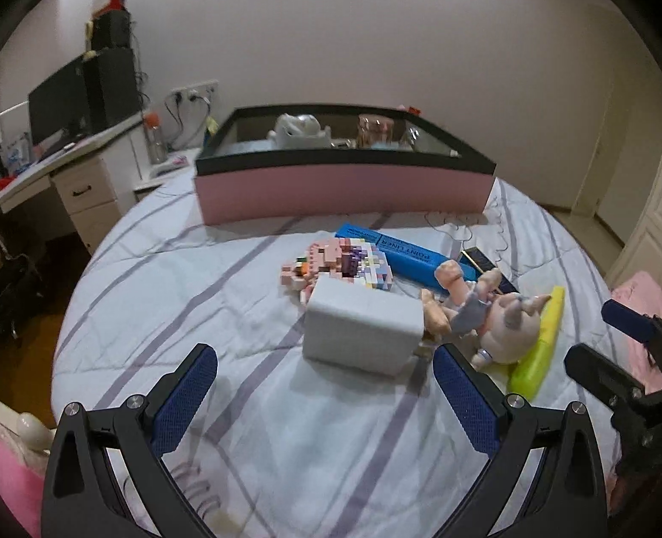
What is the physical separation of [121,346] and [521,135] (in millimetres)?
2251

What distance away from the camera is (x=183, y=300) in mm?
140

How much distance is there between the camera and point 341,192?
20.4 cm

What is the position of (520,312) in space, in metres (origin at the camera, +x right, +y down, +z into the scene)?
(0.089, 0.020, 0.098)

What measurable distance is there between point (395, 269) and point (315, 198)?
0.09 meters

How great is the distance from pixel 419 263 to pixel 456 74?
5.176ft

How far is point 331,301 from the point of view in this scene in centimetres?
10.4

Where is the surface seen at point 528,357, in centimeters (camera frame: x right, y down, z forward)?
(11.0, 4.9, 10.9)

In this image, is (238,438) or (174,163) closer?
(238,438)

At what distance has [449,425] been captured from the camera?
97 mm

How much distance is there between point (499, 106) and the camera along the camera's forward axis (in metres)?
1.21

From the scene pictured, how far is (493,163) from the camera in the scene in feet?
0.67

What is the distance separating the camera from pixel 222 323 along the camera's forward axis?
0.13m

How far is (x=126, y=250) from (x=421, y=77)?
151.6 cm

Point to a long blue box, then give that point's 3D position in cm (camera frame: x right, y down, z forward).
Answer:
(410, 254), at (5.2, -1.0, 16.7)

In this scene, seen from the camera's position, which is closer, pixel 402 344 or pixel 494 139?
pixel 402 344

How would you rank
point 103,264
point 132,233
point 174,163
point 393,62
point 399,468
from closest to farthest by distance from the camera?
1. point 399,468
2. point 103,264
3. point 132,233
4. point 174,163
5. point 393,62

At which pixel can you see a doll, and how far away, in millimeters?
(499,317), 110 millimeters

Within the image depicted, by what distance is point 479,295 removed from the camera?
0.12 m

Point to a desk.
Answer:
(53, 169)

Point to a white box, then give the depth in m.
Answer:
(363, 326), 0.101 m
